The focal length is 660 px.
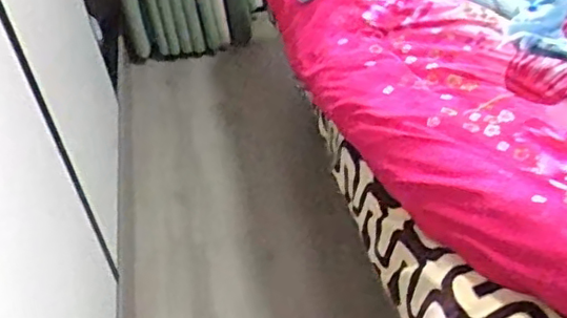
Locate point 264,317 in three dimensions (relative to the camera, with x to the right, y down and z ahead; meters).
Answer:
(-0.042, 0.357, 1.497)

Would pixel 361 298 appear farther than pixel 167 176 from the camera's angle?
No

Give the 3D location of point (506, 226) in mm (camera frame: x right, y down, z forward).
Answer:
(278, 84, 816)

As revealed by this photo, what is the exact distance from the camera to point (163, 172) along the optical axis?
1860mm

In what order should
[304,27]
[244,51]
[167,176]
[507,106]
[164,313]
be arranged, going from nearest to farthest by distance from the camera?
[507,106], [304,27], [164,313], [167,176], [244,51]

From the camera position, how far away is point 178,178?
1.877 m

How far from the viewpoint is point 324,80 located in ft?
4.046

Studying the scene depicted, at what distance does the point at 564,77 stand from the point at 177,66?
1.343 meters

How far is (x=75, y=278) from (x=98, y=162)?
35.6 cm

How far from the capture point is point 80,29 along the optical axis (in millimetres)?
1715

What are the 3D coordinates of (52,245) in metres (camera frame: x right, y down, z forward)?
(-0.465, 0.174, 1.360)

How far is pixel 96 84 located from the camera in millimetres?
1764

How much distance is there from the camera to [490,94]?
1.078m

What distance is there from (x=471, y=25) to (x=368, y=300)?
630 mm

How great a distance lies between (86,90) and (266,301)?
0.707m

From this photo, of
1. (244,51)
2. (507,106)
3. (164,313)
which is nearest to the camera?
(507,106)

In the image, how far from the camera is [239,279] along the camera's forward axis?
160.9cm

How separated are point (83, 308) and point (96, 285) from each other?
0.061m

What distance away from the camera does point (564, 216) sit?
2.593 ft

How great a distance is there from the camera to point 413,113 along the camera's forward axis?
106.5 centimetres

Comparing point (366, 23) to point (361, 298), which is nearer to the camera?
point (366, 23)

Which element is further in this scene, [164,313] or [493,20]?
[164,313]

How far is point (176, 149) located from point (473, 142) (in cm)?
111.2
